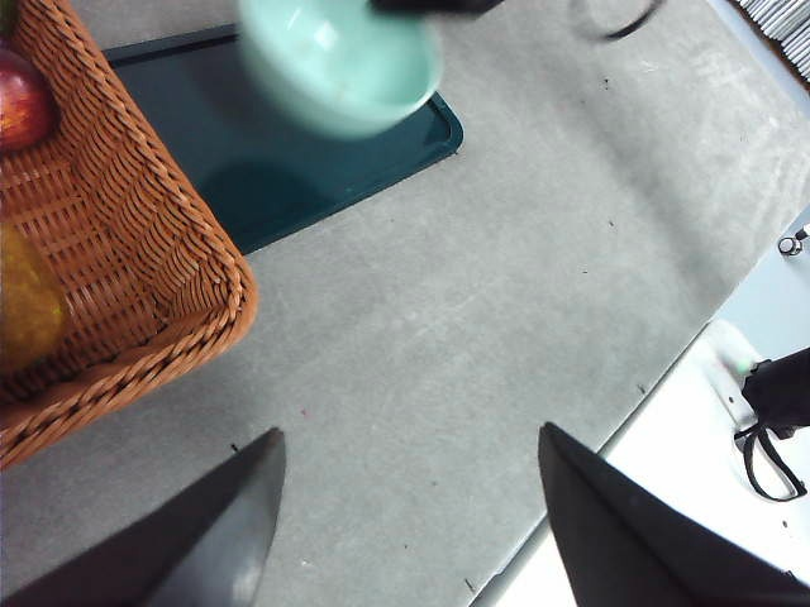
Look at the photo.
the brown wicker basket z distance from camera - 32 cm
